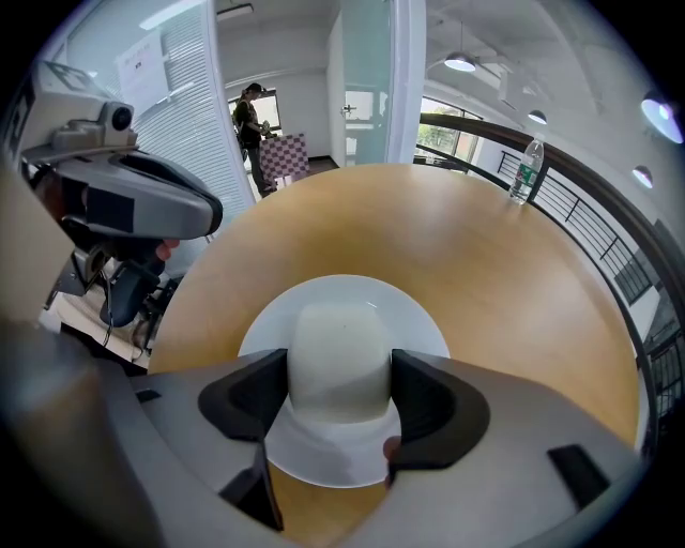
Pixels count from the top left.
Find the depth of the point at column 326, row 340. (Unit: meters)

Roughly 0.075 m from the viewpoint.

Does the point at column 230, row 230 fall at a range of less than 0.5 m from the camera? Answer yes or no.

yes

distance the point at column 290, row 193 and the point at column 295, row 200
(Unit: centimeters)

The distance is about 5.0 cm.

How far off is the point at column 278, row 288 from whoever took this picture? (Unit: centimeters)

Roughly 15.7 cm from the viewpoint.

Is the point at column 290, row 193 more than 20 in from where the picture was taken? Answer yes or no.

no

